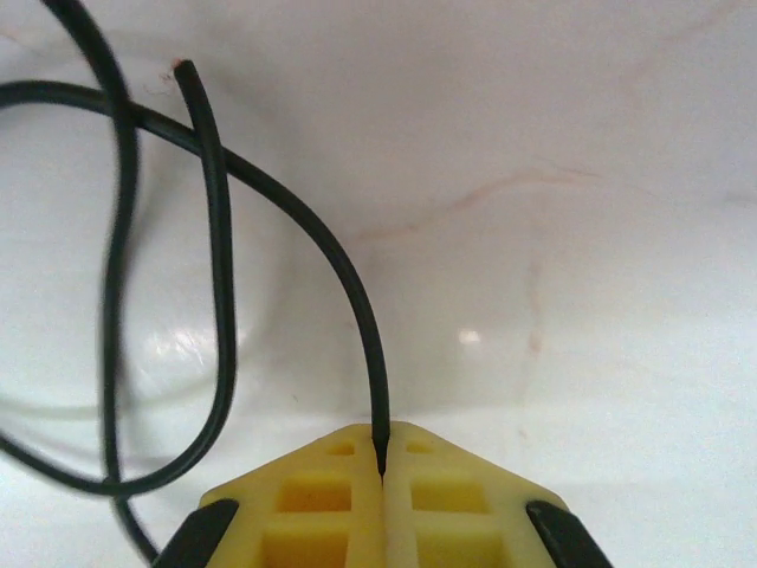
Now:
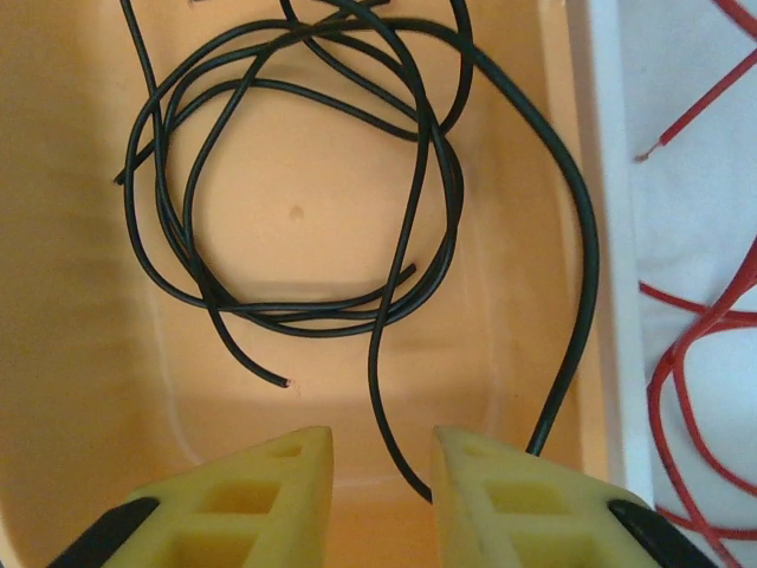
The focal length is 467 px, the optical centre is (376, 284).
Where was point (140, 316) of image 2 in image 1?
out of view
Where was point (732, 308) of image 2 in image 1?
out of view
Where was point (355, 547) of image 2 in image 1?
out of view
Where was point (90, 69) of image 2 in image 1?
out of view
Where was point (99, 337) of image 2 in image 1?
out of view
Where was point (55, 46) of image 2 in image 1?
out of view
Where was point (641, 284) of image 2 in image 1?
out of view
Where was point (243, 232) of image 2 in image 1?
out of view
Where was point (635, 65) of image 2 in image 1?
out of view
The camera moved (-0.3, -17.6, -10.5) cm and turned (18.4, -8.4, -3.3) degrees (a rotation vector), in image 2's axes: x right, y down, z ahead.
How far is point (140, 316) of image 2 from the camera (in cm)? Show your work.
In image 1: out of view, so can't triangulate
Depth by eye: about 17.9 cm
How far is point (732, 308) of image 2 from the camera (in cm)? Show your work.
In image 1: out of view, so can't triangulate
Depth by eye: about 15.3 cm
